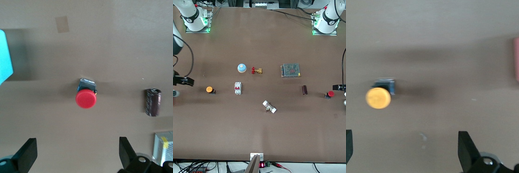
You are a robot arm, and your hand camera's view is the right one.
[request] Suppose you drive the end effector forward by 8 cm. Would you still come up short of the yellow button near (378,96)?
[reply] Yes
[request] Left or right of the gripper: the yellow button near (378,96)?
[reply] Left
